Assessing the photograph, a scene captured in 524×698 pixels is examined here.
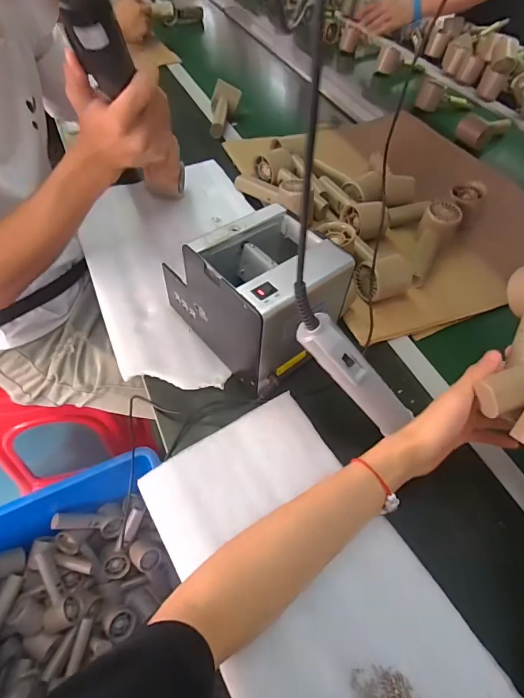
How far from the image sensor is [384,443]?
34.6 centimetres

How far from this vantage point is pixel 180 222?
24.55 inches

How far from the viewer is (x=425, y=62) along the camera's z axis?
1.072 meters

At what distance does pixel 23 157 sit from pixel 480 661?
0.769 m

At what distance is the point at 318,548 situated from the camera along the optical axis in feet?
1.004

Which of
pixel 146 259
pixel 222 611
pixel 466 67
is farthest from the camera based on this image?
pixel 466 67

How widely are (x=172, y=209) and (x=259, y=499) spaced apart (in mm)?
483

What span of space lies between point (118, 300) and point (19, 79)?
33.2 centimetres

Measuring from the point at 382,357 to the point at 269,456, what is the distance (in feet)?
0.674

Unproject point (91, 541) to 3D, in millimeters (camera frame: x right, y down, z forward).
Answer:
(-376, 424, 848)

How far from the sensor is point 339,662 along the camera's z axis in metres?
0.308

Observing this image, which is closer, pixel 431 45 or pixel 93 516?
pixel 93 516

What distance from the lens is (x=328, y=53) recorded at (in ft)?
4.278

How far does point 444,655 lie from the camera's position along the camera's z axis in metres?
0.310

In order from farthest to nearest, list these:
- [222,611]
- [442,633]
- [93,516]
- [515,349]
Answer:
[93,516]
[515,349]
[442,633]
[222,611]

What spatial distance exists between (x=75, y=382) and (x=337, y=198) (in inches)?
20.99

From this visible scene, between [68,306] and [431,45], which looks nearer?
[68,306]

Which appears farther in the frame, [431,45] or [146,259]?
[431,45]

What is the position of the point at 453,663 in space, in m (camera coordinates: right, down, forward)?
(0.153, 0.251, 0.308)

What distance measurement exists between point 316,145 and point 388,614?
0.761 m

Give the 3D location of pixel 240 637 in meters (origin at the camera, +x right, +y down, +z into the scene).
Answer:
(-0.014, 0.198, 0.264)

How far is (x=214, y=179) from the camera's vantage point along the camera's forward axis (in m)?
0.683

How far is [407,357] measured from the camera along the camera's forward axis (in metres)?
0.499
